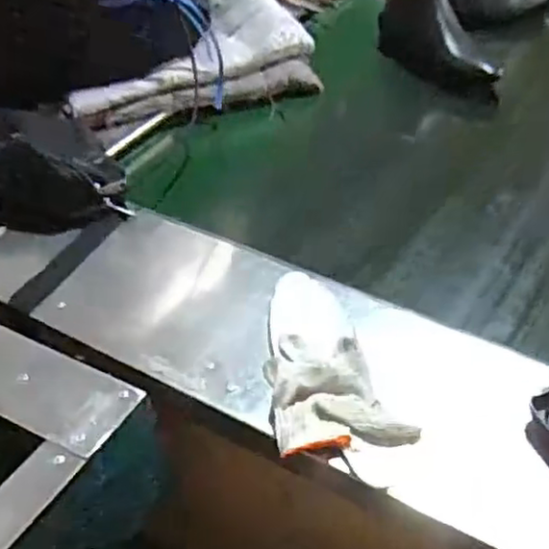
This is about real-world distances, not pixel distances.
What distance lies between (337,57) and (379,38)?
0.078 metres

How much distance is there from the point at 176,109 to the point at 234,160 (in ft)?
0.363

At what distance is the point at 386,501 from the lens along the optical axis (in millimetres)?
544

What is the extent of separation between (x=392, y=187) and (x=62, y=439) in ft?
1.901

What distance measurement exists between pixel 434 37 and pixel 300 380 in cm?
71.9

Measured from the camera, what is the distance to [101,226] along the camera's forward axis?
85.7 cm

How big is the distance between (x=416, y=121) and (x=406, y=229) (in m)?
0.231

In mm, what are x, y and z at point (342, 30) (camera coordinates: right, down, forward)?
(121, -406, 1219)

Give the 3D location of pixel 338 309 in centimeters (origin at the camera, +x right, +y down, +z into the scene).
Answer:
(6.8, 3.8, 69.8)

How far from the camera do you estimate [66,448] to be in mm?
577

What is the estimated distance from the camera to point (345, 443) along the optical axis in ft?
1.885

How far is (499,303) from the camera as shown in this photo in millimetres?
743

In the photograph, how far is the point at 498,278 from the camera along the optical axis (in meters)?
0.775

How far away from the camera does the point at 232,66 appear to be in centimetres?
110.0

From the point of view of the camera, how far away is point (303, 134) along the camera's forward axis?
1.062m

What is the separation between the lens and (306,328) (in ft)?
2.229

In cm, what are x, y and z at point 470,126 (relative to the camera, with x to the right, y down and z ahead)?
(29.5, -21.5, 102.6)

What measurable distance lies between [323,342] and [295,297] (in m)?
0.065
